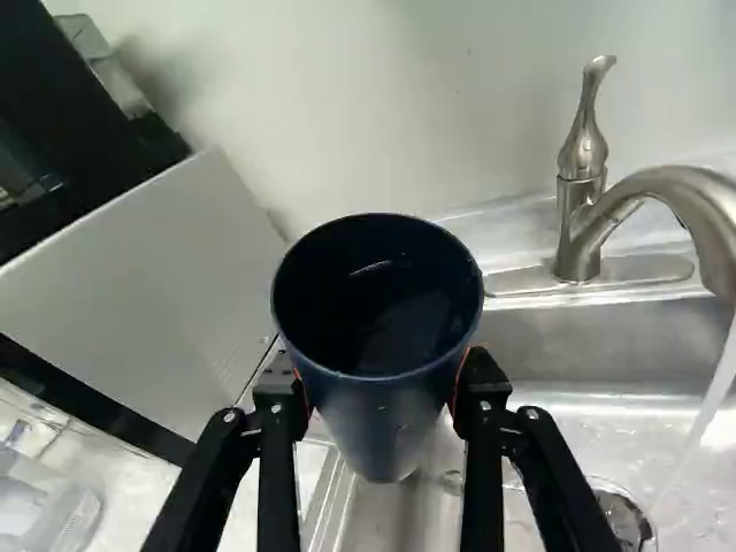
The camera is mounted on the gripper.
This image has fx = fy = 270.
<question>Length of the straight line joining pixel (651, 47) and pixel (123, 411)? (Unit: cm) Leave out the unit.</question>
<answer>71.5</answer>
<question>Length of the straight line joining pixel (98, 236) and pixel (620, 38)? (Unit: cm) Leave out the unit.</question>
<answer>61.8</answer>
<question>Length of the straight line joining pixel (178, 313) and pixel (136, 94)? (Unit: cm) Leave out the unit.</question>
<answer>32.5</answer>
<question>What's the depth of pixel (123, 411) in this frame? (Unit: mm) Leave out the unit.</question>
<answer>288</answer>
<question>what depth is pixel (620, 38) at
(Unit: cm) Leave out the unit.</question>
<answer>30.0</answer>
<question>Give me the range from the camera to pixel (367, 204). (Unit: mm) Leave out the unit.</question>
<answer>509</answer>
